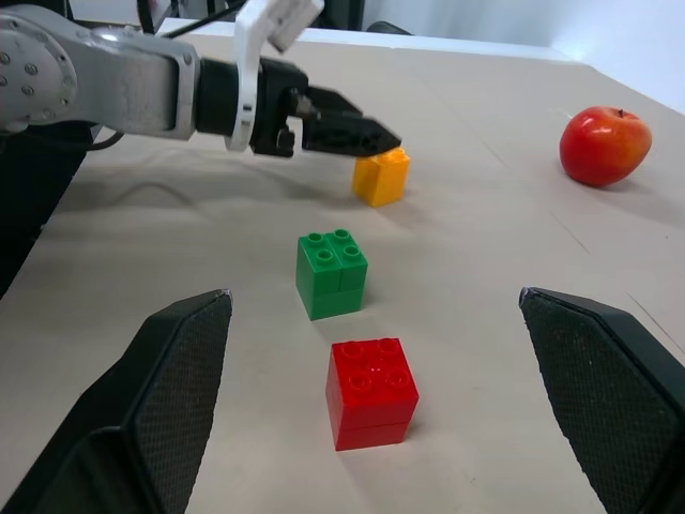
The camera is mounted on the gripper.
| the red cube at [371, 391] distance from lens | 0.176 metres |
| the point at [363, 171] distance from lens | 0.341 metres |
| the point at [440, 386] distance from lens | 0.224 metres |
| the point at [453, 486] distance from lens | 0.185 metres |
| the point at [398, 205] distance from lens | 0.353 metres |
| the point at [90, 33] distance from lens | 0.239 metres |
